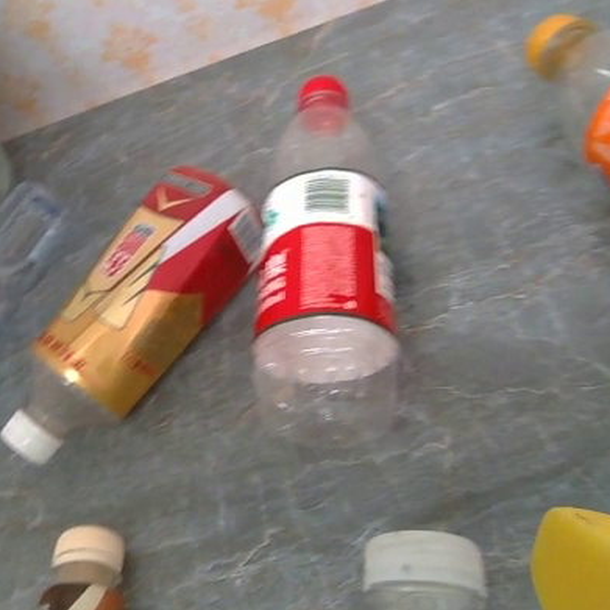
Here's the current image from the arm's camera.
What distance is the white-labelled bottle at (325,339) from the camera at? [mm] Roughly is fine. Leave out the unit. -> 255
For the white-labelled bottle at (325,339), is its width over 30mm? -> Yes
